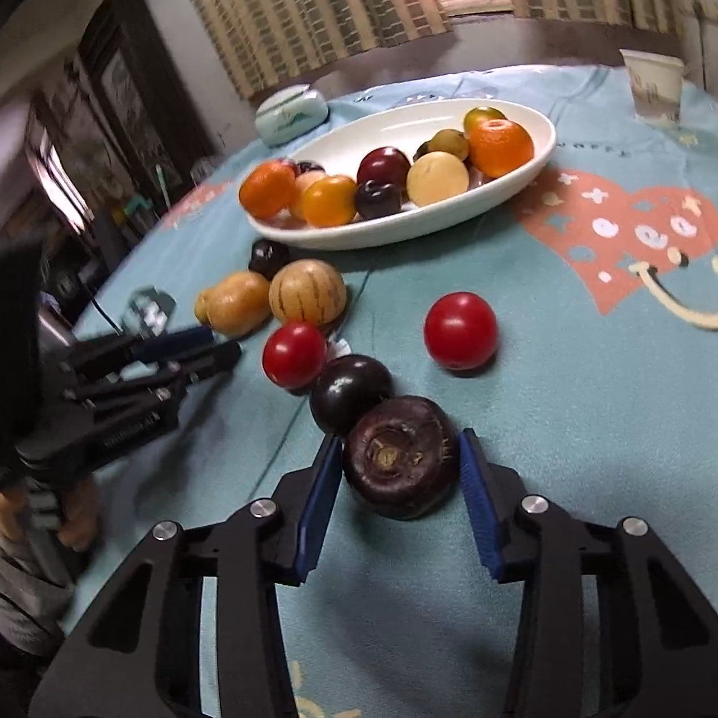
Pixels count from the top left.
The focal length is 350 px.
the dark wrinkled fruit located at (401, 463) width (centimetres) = 4.0
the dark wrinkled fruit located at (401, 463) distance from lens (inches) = 4.3
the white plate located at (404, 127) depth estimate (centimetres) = 31.2
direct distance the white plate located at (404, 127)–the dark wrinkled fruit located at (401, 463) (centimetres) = 34.3
